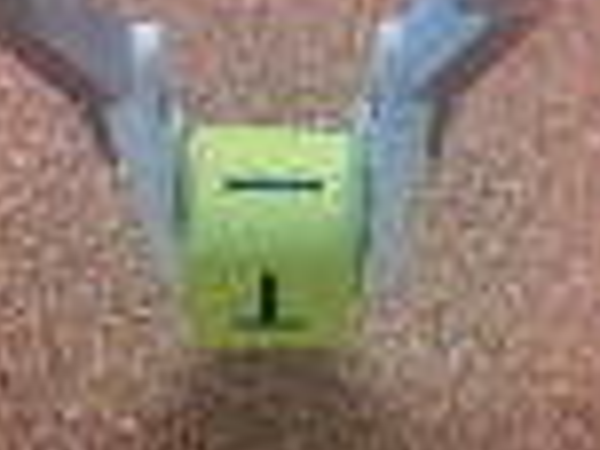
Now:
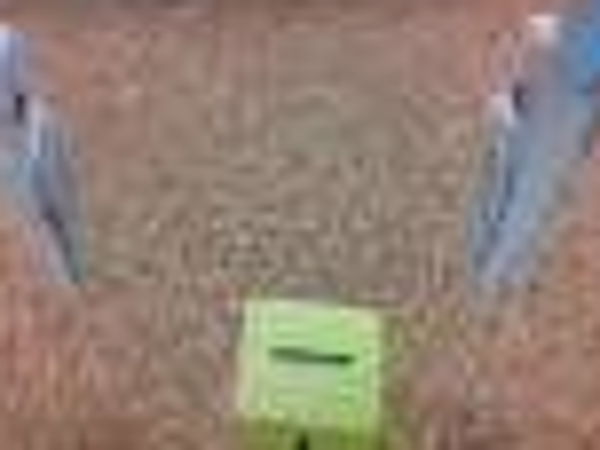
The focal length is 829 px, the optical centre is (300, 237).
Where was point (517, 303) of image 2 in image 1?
[582, 255]
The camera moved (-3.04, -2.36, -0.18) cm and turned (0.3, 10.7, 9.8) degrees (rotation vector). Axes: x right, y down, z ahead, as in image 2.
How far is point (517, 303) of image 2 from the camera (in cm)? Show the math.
Same point in image 1: (582, 255)
Lens distortion: small
With the camera's turn undone = (582, 255) rotated by (-0.3, -10.7, -9.8) degrees = (418, 225)
Shift in x = 418 - 517 = -99 px
Pixels from centre = 418 - 300 = 118 px
Depth = (focal length * move right - pixels from centre * move ahead) / shift = (829 * (-3.04) - 118 * (-0.18)) / (-99) = (-2520.16 - (-21.24)) / (-99) = -2498.92 / (-99) = 25.2 cm
